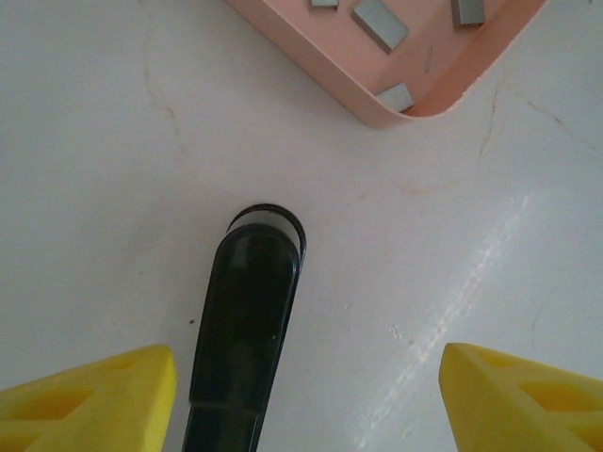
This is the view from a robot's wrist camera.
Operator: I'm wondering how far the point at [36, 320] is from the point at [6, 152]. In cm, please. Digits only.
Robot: 7.6
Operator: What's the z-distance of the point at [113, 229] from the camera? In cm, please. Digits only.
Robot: 16.7
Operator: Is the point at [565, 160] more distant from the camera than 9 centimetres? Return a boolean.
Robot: true
